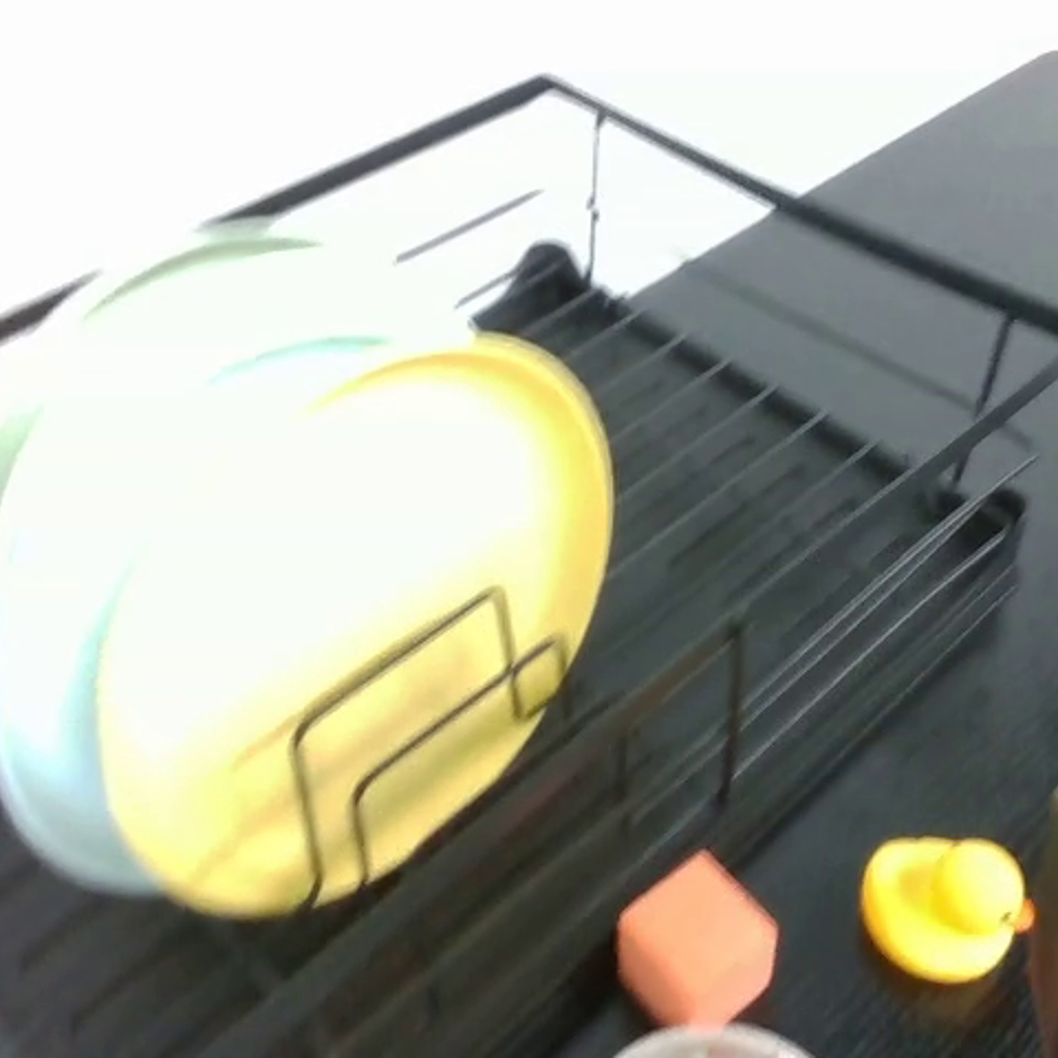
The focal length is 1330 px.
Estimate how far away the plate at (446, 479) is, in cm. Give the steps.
Real size: about 19.8 cm
Opposite edges: (121, 832), (596, 414)
Size in the image = sqrt((596 - 121)^2 + (832 - 414)^2) = 633 px
Distance = focal length * real size / size in the image = 1330 * 19.8 / 633 = 41.6 cm
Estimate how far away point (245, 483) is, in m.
0.398
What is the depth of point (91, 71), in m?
0.518
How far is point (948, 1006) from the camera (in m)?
0.468
